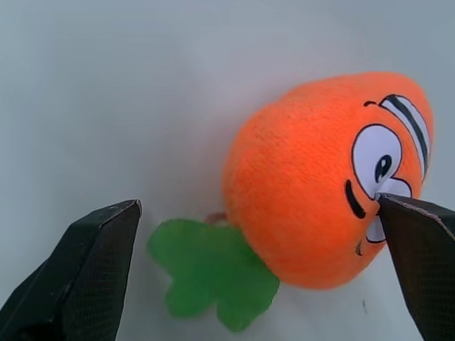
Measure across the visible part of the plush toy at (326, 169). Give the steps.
Physical size ≈ 9.8 cm
Edges: (213, 305), (405, 76)
Apparent size = √((405 - 213)² + (305 - 76)²) = 299 px
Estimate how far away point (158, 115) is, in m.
0.119
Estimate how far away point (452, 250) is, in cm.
6.8
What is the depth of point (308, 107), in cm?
10.2
